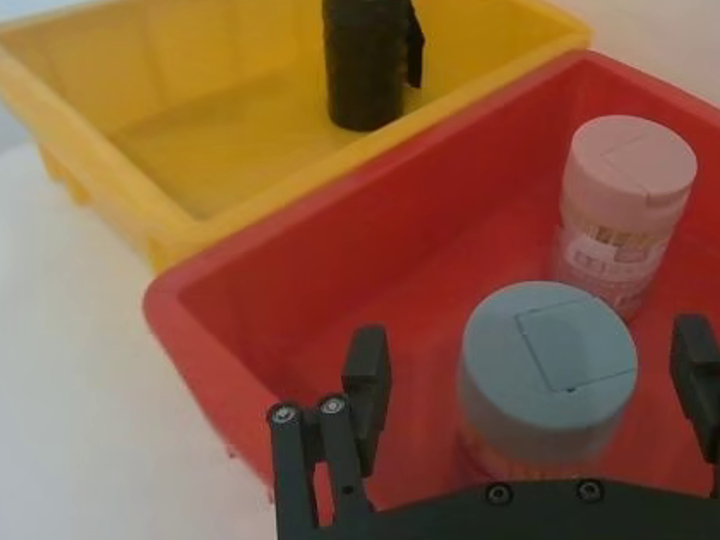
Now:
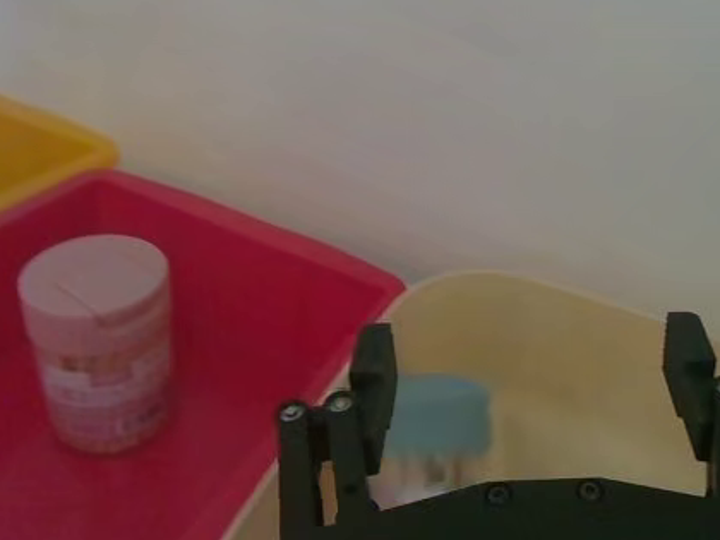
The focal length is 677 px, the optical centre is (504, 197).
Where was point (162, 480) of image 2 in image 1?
[641, 359]
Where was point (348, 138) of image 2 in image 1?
out of view
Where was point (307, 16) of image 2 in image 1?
out of view
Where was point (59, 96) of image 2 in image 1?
out of view
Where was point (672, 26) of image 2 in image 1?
out of view
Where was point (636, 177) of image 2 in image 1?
out of view
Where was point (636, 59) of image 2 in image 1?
out of view
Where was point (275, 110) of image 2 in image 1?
out of view
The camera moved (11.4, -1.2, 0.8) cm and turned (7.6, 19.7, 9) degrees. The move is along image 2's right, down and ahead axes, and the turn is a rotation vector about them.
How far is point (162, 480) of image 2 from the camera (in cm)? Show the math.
In image 1: (641, 359)
Lens distortion: small
With the camera's turn undone = (641, 359) rotated by (-7.6, -19.7, -9) degrees = (439, 449)
Parallax in x = 439 - 162 = 277 px
Pixels from centre = 439 - 504 = -65 px
Depth = (focal length × move right - pixels from centre × move ahead) / parallax = (677 × 11.4 - (-65) × 0.8) / 277 = (7717.8 - (-52)) / 277 = 7769.8 / 277 = 28.0 cm
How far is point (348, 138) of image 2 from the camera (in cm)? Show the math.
In image 1: out of view, so can't triangulate
Depth by eye ≈ 39.8 cm
